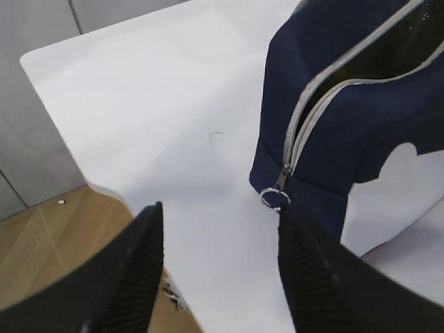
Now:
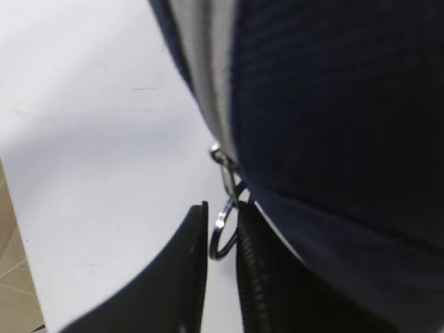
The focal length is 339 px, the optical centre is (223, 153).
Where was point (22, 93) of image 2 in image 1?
[128, 166]
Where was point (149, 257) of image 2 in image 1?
[217, 242]
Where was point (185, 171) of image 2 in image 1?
[230, 204]
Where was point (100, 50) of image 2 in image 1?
[172, 147]
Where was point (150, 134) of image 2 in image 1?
[208, 188]
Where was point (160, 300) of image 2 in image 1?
on the gripper
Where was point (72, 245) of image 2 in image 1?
[175, 238]
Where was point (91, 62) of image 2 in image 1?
[168, 152]
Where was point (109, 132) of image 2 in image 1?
[186, 186]
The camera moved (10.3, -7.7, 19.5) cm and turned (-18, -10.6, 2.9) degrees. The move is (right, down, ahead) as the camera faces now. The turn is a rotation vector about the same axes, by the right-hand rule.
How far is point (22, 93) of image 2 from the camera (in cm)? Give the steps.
In image 1: (128, 166)
Lens distortion: small
With the camera's turn undone = (128, 166) rotated by (18, 10.6, -2.9) degrees = (189, 62)
Disparity in x = 189 - 22 = 167 px
Pixels from centre = 189 - 223 = -34 px
Depth = (focal length × move right - pixels from centre × move ahead) / disparity = (339 × 10.3 - (-34) × 19.5) / 167 = (3491.7 - (-663)) / 167 = 4154.7 / 167 = 24.9 cm
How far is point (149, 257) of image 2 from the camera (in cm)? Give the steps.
In image 1: (217, 242)
Lens distortion: small
With the camera's turn undone = (217, 242) rotated by (18, 10.6, -2.9) degrees = (282, 132)
Disparity in x = 282 - 149 = 133 px
Pixels from centre = 282 - 223 = 59 px
Depth = (focal length × move right - pixels from centre × move ahead) / disparity = (339 × 10.3 - 59 × 19.5) / 133 = (3491.7 - 1150.5) / 133 = 2341.2 / 133 = 17.6 cm
